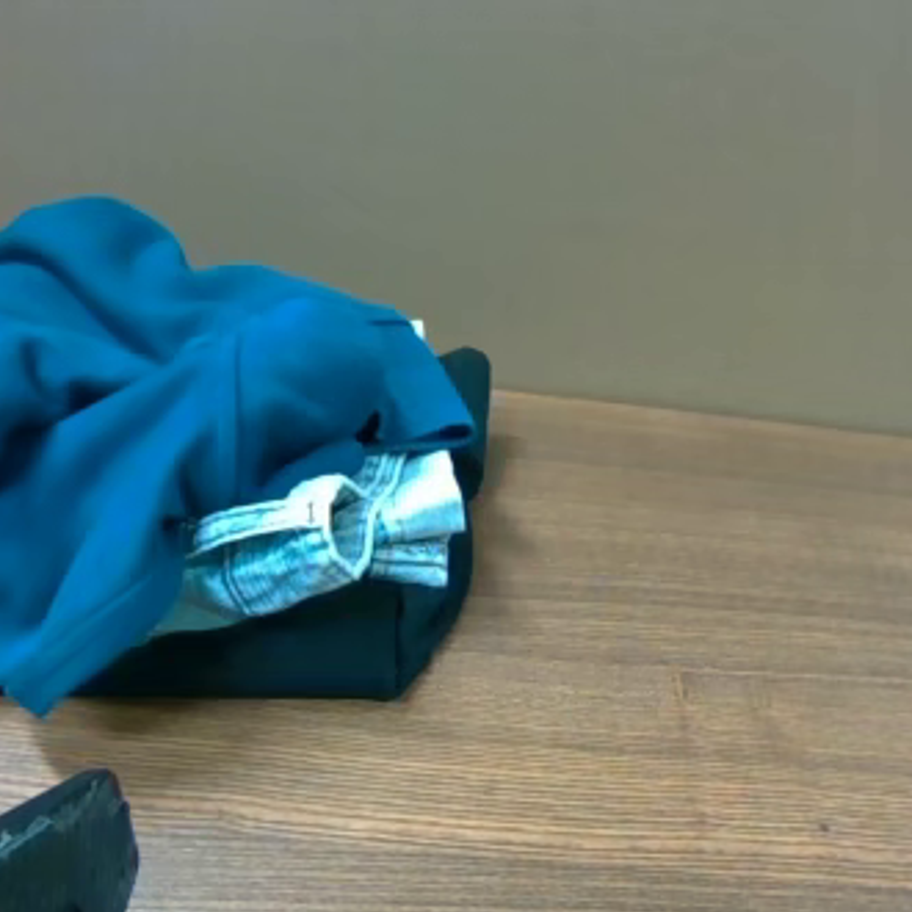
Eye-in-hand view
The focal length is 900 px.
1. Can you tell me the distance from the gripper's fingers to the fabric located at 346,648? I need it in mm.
The fabric located at 346,648 is located 256 mm from the end effector's fingertips.
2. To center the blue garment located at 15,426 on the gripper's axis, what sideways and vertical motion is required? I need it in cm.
To line the gripper up with the blue garment located at 15,426 in its own frame, it should move 17.9 cm left and 3.2 cm down.
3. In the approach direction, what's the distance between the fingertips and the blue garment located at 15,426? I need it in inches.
Moving straight along its axis, the tool tip reaches the level of the blue garment located at 15,426 after 7.7 in.
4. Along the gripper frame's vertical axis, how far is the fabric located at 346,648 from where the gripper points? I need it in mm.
In gripper coordinates, the vertical correction needed to align with the fabric located at 346,648 is 125 mm down.
